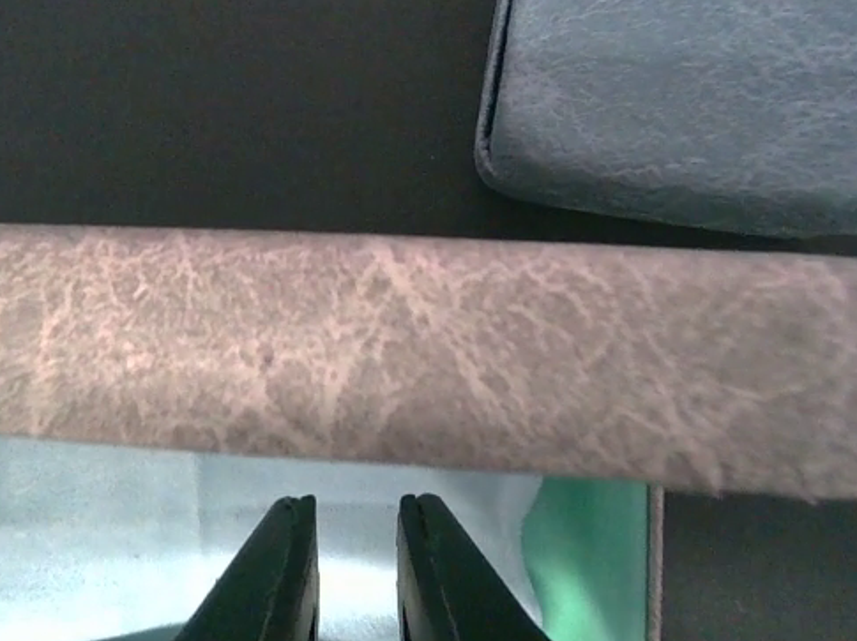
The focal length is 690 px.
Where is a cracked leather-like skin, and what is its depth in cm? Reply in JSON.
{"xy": [311, 345], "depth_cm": 5.1}
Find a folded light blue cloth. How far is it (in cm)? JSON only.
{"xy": [46, 557], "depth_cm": 12.6}
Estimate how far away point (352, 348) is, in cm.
5.1
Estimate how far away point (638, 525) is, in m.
0.109
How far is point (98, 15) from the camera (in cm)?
14.6
